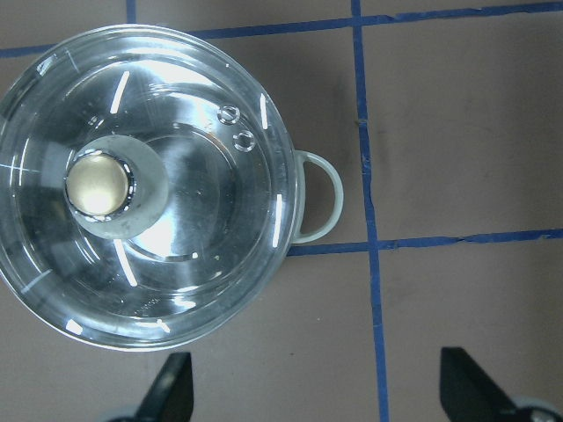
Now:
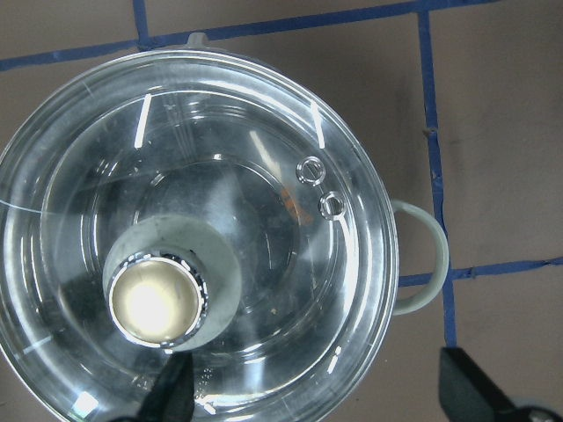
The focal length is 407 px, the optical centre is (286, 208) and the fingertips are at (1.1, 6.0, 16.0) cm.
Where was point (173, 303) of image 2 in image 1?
[109, 185]
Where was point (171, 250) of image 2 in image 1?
[113, 150]
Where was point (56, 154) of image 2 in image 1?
[51, 97]
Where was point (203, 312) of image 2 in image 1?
[130, 196]
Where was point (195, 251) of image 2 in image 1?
[134, 161]
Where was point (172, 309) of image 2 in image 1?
[108, 189]
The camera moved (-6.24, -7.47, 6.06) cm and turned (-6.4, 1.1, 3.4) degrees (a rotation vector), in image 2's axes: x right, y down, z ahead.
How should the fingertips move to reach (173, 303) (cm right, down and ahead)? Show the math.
In image 1: (109, 185)
Lens distortion: small
With the camera's turn undone = (109, 185) rotated by (6.4, -1.1, -3.4) degrees = (95, 150)
Shift in y = 150 - 303 = -153 px
Pixels from centre = 150 - 208 = -58 px
Depth = (focal length * move down - pixels from centre * move ahead) / shift = (407 * (-7.47) - (-58) * 6.06) / (-153) = (-3040.29 - (-351.48)) / (-153) = -2688.81 / (-153) = 17.6 cm
Right of the camera = (x - centre x) * depth / focal length = (173 - 286) * 17.6 / 407 = -4.9 cm
Down from the camera = (y - centre y) * depth / focal length = (303 - 208) * 17.6 / 407 = 4.1 cm
Offset = (right, down, depth) - fingertips = (-4.9, 4.1, 17.6) - (1.1, 6.0, 16.0) = (-6.0, -1.9, 1.6) cm
Between the fingers? no
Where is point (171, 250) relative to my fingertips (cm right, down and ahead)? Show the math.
In image 1: (113, 150)
Lens distortion: small
With the camera's turn undone = (113, 150) rotated by (6.4, -1.1, -3.4) degrees = (95, 113)
Shift in y = 113 - 250 = -137 px
Pixels from centre = 113 - 208 = -95 px
Depth = (focal length * move down - pixels from centre * move ahead) / shift = (407 * (-7.47) - (-95) * 6.06) / (-137) = (-3040.29 - (-575.7)) / (-137) = -2464.59 / (-137) = 18.0 cm
Right of the camera = (x - centre x) * depth / focal length = (171 - 286) * 18.0 / 407 = -5.1 cm
Down from the camera = (y - centre y) * depth / focal length = (250 - 208) * 18.0 / 407 = 1.9 cm
Offset = (right, down, depth) - fingertips = (-5.1, 1.9, 18.0) - (1.1, 6.0, 16.0) = (-6.2, -4.1, 2.0) cm
Between the fingers? no
